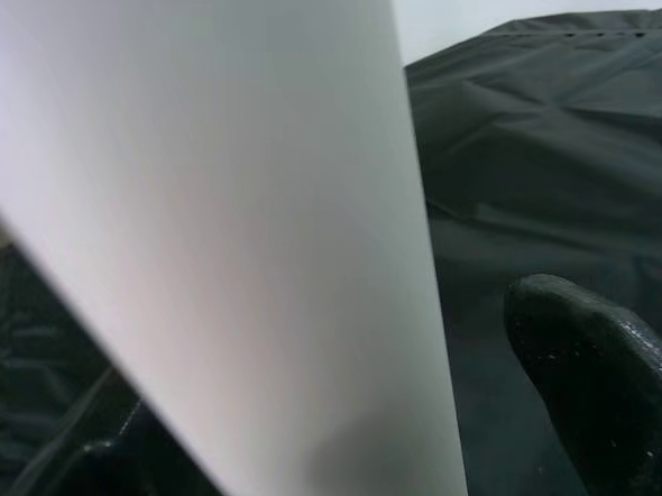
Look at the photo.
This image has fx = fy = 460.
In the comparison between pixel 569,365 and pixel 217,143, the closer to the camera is pixel 217,143.
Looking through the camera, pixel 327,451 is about 7 cm away.
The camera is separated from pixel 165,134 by 5 cm.
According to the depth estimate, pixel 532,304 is 9 cm from the camera.
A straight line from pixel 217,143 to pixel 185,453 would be 5 cm long.
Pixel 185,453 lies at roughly 7 cm from the camera.
